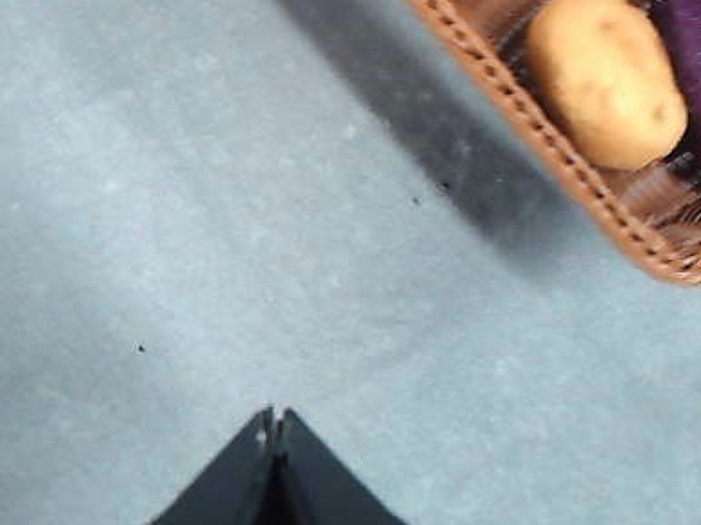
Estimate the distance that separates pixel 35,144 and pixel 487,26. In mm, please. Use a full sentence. The direct distance between pixel 35,144 and pixel 487,26 works out to 271 mm.
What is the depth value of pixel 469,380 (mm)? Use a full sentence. The image puts pixel 469,380 at a depth of 457 mm.
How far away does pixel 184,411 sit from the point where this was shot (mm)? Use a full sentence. Measured from the camera, pixel 184,411 is 417 mm away.
